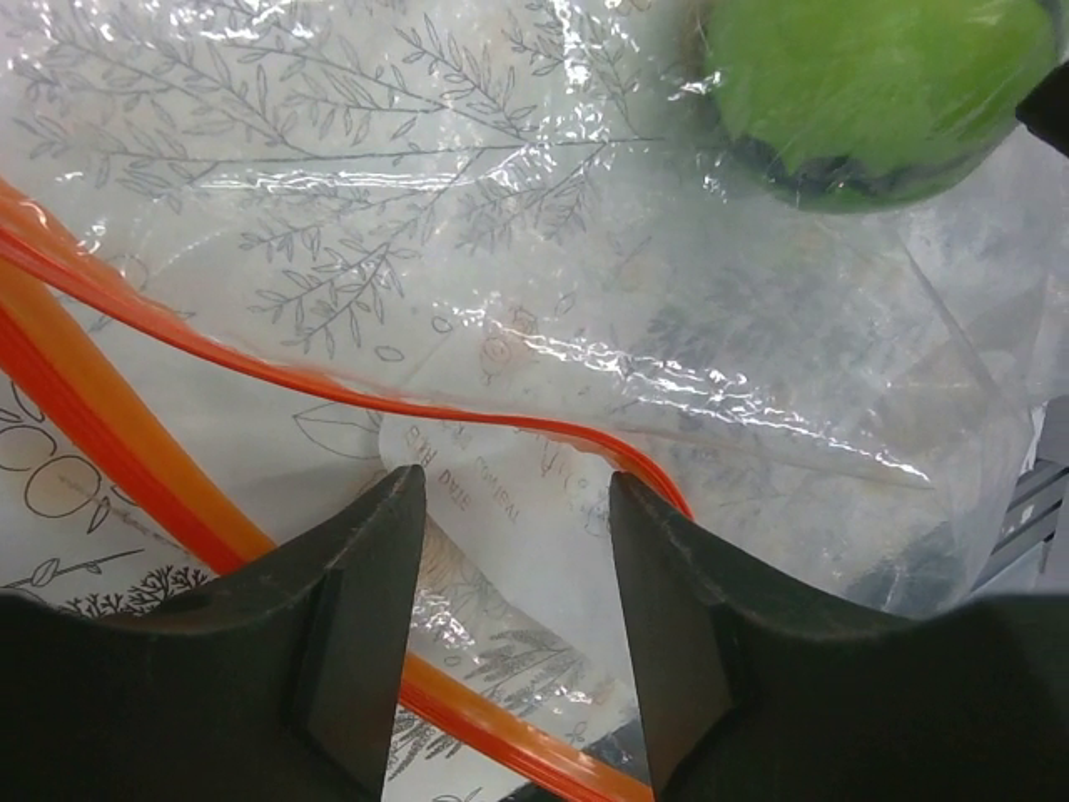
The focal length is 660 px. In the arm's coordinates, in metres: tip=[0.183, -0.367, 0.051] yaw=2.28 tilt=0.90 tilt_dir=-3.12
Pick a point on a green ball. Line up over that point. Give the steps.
Green ball: pixel (869, 82)
Spot straight below the gripper: (444, 454)
Offset right in the picture ~ 0.071 m
Offset up in the picture ~ 0.089 m
Picture right, in the arm's axes = (cos(yaw), sin(yaw)) = (cos(2.28), sin(2.28)) = (-0.651, 0.759)
Picture up, in the arm's axes = (-sin(yaw), cos(yaw)) = (-0.759, -0.651)
Move = offset right * picture right + offset up * picture up = 0.071 * (-0.651, 0.759) + 0.089 * (-0.759, -0.651) = (-0.114, -0.004) m
Goal = tip + move = (0.183, -0.367) + (-0.114, -0.004) = (0.069, -0.371) m
Length of the move = sqrt((-0.114)**2 + (-0.004)**2) = 0.114 m
Lined up before moving (within 0.02 m)? 0.114 >= 0.02, so no
